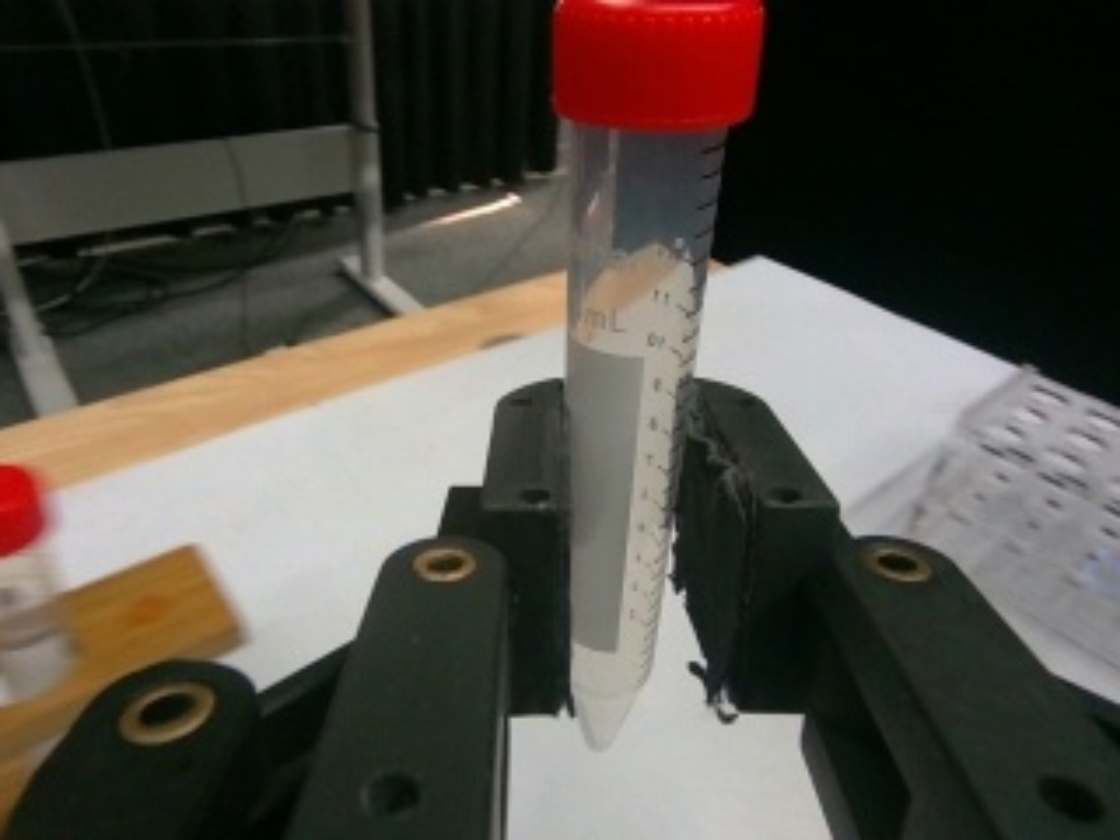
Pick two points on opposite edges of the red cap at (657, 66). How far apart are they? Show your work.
Physical span: about 1.8 cm
Endpoints: (554, 66), (757, 66)
Span in pixels = 757 - 554 = 203 px
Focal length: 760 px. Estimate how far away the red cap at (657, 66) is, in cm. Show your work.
Depth = focal length * physical span / span in pixels = 760 * 1.8 / 203 = 6.7 cm
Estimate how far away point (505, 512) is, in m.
0.073
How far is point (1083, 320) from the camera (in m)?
0.828
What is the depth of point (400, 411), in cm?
41.2
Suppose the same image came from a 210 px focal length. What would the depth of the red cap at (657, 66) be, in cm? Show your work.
Depth = focal length * physical span / span in pixels = 210 * 1.8 / 203 = 1.9 cm
